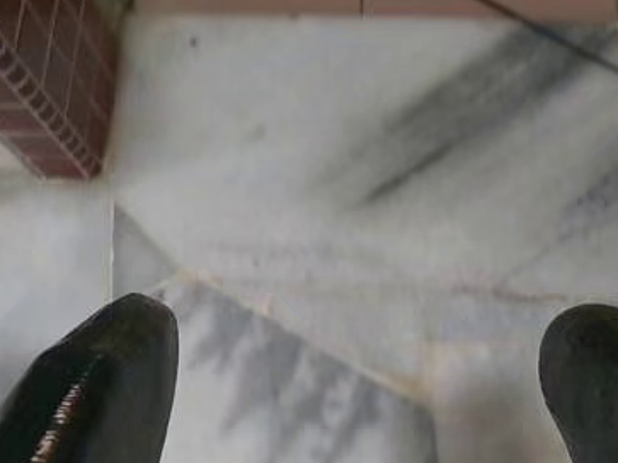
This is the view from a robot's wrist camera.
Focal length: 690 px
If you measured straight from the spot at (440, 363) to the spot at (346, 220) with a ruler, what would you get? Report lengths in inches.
about 6.9 inches
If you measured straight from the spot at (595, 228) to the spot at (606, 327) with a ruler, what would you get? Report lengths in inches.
about 26.5 inches
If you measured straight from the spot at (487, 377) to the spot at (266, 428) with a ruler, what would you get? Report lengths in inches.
about 8.7 inches
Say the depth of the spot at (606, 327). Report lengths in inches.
about 3.5 inches
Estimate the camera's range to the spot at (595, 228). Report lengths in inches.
about 28.0 inches
